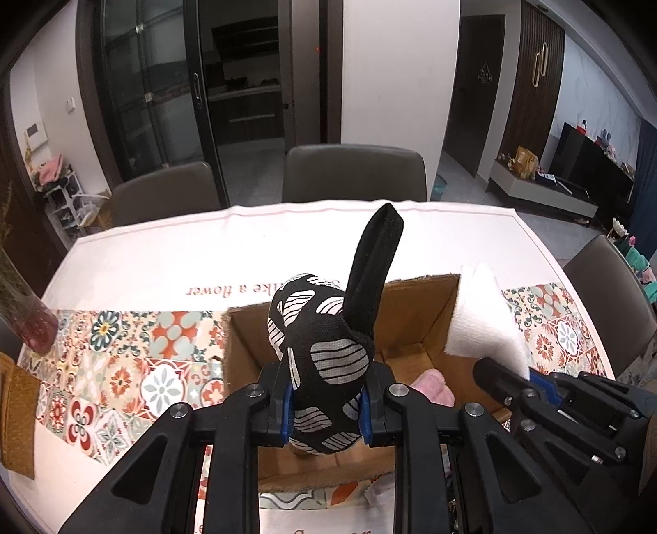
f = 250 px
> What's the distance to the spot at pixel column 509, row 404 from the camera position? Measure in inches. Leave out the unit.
3.4
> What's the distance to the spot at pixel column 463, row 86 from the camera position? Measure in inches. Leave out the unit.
84.0
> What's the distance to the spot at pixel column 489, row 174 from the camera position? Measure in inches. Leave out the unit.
83.6
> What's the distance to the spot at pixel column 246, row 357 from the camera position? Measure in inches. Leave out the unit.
9.2
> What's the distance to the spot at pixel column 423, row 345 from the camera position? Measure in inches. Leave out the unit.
13.1
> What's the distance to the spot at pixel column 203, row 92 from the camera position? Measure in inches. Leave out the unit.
38.5
